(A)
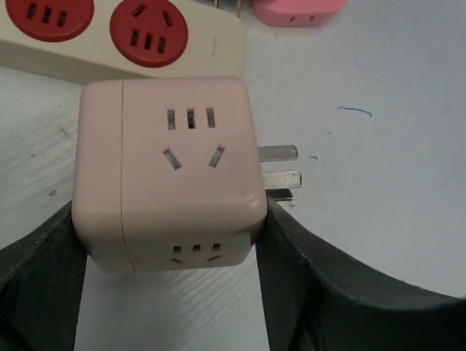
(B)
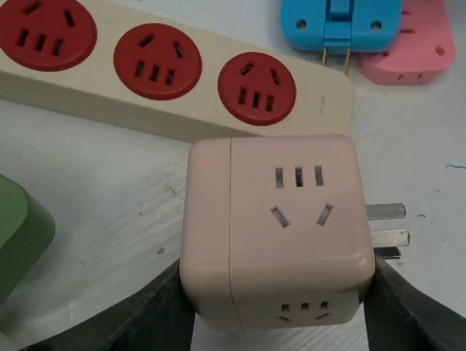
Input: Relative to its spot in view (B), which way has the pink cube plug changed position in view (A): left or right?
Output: left
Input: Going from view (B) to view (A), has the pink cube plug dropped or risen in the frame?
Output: risen
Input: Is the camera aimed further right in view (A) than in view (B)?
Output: yes
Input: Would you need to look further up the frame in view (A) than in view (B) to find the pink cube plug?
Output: yes
